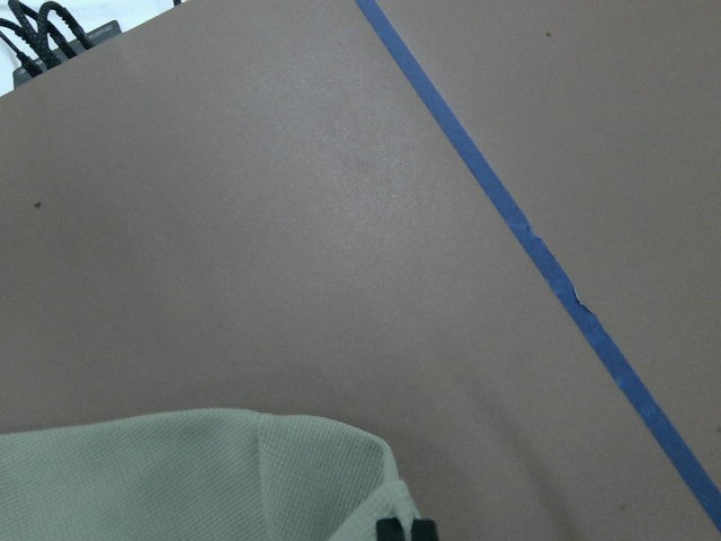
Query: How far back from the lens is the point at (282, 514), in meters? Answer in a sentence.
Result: The point at (282, 514) appears at a camera distance of 0.220m.
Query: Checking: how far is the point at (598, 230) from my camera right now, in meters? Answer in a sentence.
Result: The estimated depth of the point at (598, 230) from the camera is 0.258m.
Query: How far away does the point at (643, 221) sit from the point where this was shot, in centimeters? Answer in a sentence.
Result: The z-distance from the camera to the point at (643, 221) is 25.7cm.
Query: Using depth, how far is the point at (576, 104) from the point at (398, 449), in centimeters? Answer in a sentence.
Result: A straight line from the point at (576, 104) to the point at (398, 449) would be 20.0cm long.
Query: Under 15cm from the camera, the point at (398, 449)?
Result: No.
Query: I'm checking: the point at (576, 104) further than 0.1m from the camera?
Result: Yes.
